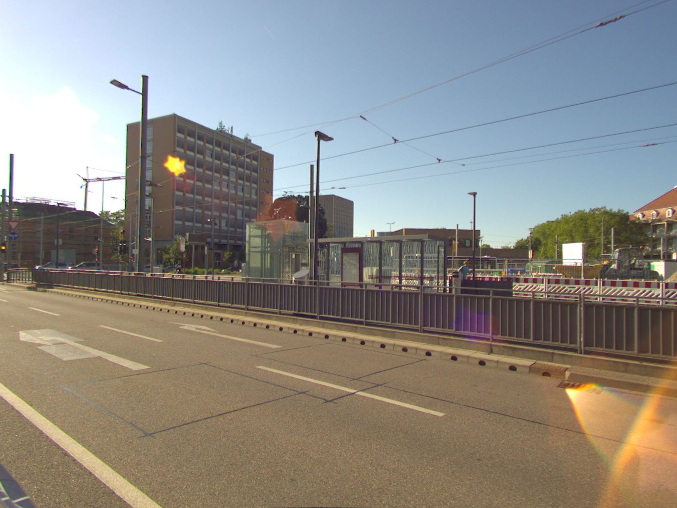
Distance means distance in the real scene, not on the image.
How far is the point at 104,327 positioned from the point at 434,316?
8.23 meters

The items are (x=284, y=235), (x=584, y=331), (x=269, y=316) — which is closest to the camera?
(x=584, y=331)

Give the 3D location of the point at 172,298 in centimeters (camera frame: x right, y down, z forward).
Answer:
(-590, 154, 1479)

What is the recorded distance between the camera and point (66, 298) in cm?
1998

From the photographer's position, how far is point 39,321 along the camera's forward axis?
451 inches

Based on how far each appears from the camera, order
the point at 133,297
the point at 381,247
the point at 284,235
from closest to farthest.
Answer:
1. the point at 133,297
2. the point at 381,247
3. the point at 284,235

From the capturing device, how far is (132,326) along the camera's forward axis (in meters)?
11.1

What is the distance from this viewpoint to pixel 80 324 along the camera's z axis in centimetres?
1091

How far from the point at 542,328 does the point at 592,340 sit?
0.71 m

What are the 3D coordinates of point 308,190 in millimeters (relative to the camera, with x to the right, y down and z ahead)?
(-1803, -3705, 25308)

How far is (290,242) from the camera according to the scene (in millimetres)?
27186

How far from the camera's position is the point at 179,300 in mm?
14547

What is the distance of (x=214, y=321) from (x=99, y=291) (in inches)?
396

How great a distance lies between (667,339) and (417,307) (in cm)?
398

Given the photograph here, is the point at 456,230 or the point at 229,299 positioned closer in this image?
the point at 229,299

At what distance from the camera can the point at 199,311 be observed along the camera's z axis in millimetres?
13498

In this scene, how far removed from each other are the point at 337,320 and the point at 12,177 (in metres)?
31.5

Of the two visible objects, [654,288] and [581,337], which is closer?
[581,337]

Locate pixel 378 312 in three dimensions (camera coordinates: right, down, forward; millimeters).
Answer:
(867, 1258, 9379)

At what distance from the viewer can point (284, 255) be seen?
27510 millimetres

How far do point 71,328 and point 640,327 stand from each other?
11.8 m

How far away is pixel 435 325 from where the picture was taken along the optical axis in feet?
27.9

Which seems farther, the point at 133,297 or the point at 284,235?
the point at 284,235
